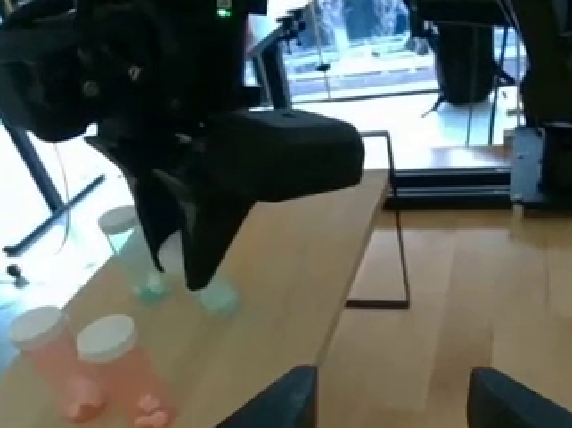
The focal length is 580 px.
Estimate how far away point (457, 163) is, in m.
0.81
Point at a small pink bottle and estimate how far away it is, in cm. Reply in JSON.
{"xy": [40, 329], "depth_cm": 28.8}
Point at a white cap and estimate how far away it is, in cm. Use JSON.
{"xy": [107, 337], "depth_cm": 27.1}
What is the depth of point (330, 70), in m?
3.57
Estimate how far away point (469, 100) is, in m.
3.14
